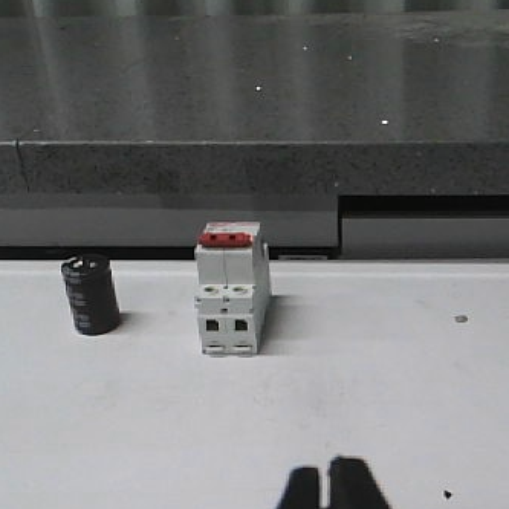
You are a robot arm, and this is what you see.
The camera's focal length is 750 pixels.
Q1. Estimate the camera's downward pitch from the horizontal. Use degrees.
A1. About 25 deg

